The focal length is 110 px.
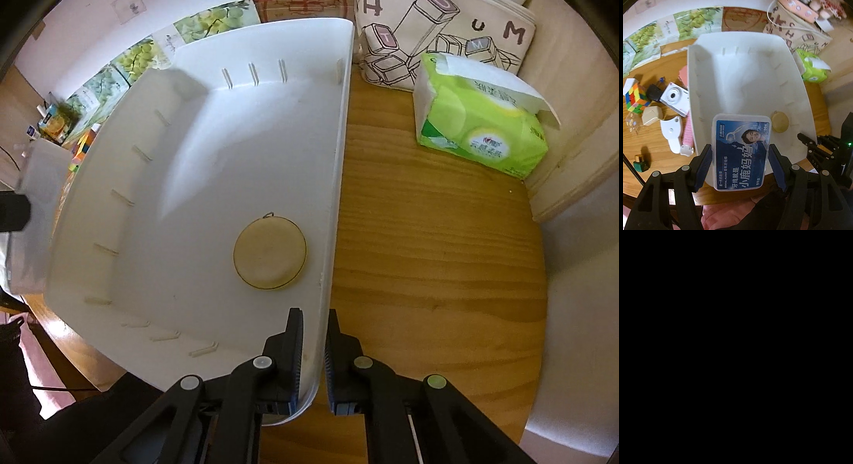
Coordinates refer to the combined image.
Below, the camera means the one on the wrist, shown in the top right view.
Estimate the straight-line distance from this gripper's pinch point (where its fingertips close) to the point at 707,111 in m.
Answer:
0.146

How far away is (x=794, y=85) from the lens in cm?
23.2

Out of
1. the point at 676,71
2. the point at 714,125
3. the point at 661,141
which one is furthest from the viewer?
the point at 676,71

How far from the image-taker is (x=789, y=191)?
5.8cm

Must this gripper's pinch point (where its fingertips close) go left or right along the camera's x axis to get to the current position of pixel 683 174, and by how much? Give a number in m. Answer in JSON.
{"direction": "left", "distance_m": 0.041}

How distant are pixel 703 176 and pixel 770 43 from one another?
1.043 ft

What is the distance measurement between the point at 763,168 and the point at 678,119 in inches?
7.95

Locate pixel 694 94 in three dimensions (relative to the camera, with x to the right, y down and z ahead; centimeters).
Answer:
(-8.8, -4.1, 20.5)

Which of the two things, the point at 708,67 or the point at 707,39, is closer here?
the point at 707,39

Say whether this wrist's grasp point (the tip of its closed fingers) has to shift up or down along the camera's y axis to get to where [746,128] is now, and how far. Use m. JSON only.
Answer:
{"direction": "up", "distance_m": 0.025}

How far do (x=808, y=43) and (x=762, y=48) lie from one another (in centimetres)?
15.7

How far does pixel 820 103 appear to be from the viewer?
31.5cm

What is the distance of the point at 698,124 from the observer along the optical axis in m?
0.196

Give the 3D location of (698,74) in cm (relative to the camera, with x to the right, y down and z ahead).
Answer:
(-10.2, -10.5, 25.6)

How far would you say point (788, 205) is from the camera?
0.039 m

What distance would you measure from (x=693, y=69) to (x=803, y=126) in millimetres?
293

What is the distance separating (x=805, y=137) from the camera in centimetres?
21.1

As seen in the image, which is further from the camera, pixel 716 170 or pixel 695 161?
pixel 716 170

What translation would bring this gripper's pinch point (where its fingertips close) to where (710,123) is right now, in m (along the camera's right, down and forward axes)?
(-0.064, -0.020, 0.115)

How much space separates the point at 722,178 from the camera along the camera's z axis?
10.1 cm

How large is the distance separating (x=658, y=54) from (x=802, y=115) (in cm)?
46.4

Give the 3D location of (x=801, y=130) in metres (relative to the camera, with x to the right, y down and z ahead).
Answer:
(0.157, 0.037, 0.232)

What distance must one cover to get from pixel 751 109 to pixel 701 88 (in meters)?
0.133

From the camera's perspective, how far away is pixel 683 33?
27.0 cm

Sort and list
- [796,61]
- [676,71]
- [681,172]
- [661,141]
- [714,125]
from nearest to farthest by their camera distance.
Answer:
[681,172] < [714,125] < [661,141] < [676,71] < [796,61]

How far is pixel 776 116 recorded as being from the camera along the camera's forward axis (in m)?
0.258
